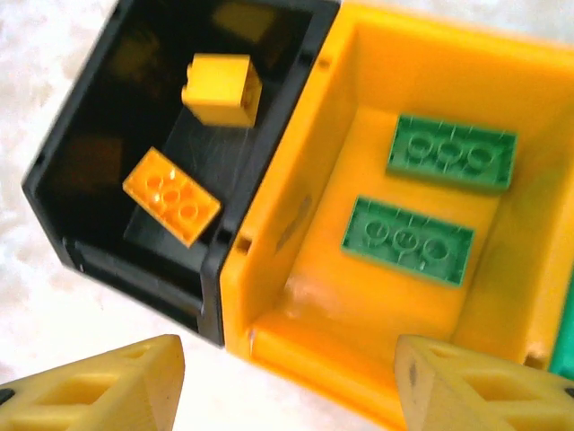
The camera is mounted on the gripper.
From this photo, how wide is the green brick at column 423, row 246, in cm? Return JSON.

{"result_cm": 3.1}

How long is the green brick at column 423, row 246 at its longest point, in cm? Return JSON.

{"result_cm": 6.4}

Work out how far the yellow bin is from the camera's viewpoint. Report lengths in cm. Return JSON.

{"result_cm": 21.0}

